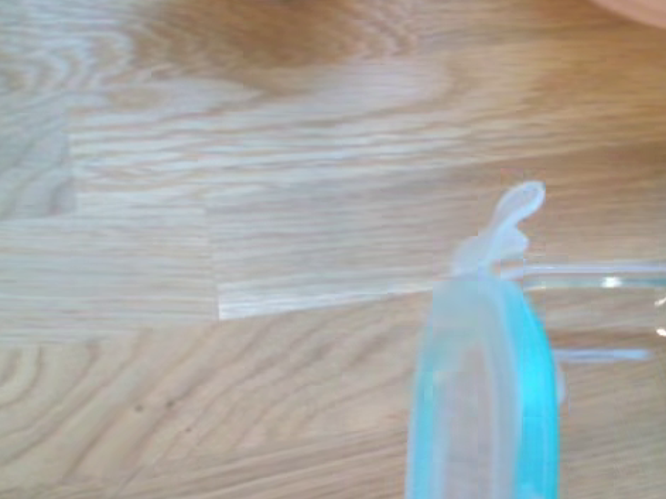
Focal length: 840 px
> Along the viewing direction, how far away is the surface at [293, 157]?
Roughly 35.9 centimeters.
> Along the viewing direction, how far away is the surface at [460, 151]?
Roughly 36.6 centimeters.
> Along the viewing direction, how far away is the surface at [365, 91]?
Roughly 36.8 centimeters.
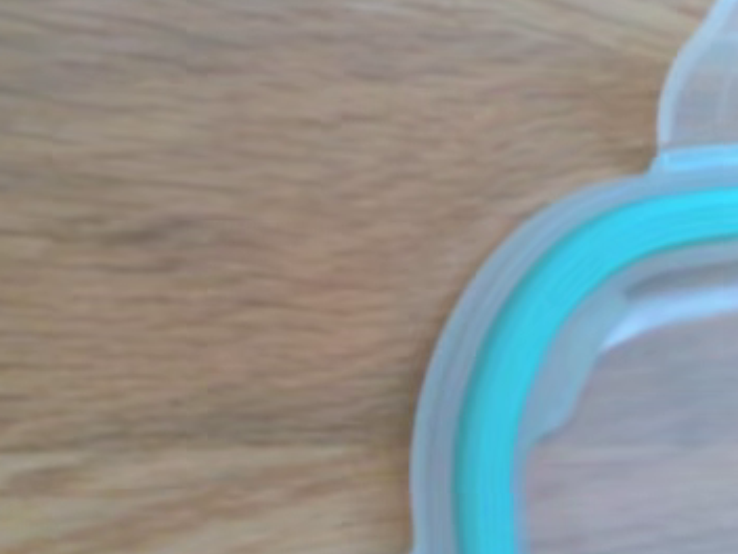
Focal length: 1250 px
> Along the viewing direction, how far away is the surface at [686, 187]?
Roughly 16.2 centimeters.
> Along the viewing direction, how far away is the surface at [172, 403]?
Roughly 13.4 centimeters.
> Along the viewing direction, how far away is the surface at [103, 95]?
Roughly 12.8 centimeters.
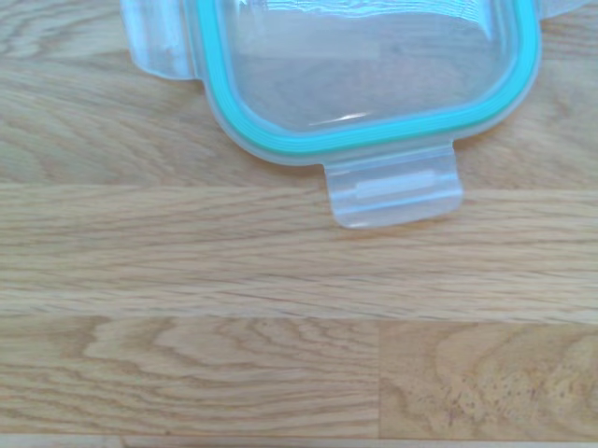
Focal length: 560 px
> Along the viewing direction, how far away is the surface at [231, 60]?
Roughly 21.6 centimeters.
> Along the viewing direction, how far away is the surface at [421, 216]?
Roughly 21.2 centimeters.
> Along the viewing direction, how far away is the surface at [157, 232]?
Roughly 21.7 centimeters.
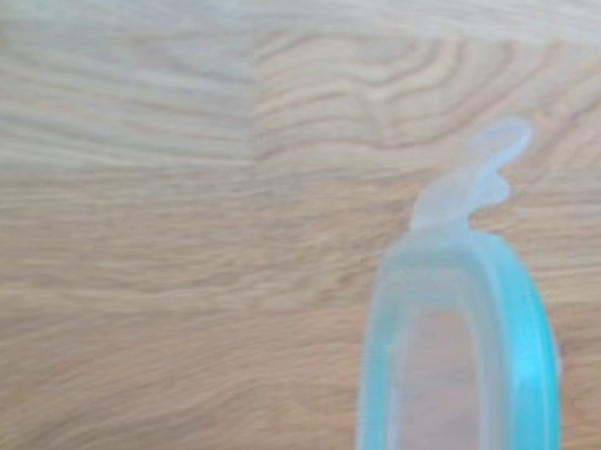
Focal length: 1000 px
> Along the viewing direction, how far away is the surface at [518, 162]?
Roughly 38.2 centimeters.
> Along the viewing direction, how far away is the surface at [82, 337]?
Roughly 34.0 centimeters.
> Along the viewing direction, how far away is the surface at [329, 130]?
Roughly 36.9 centimeters.
